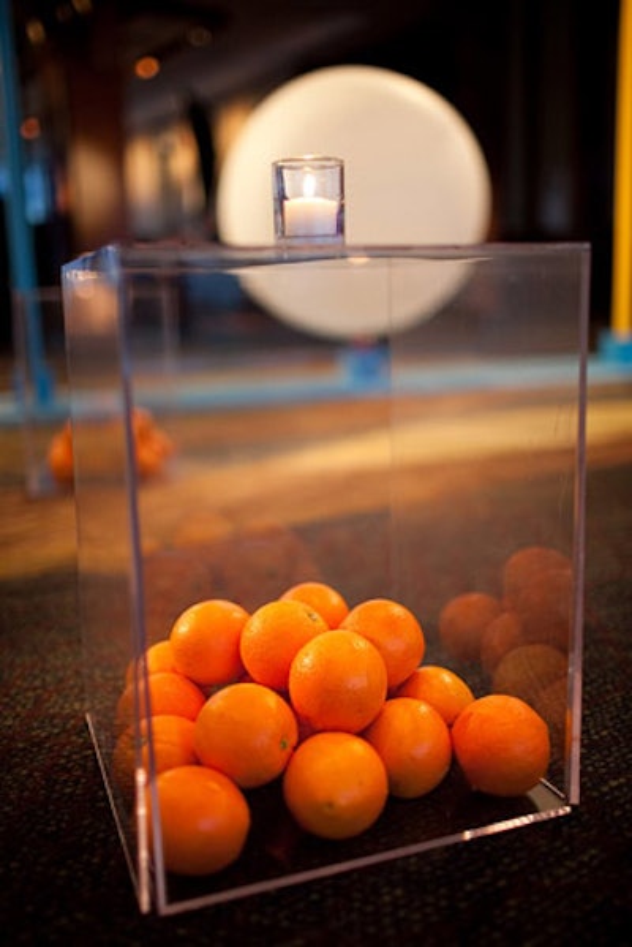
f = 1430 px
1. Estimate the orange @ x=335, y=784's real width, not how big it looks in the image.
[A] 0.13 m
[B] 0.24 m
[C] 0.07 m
[C]
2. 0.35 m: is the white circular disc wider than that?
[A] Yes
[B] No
[A]
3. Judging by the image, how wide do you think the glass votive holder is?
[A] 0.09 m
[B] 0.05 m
[B]
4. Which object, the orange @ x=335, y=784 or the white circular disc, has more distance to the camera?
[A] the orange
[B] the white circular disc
[B]
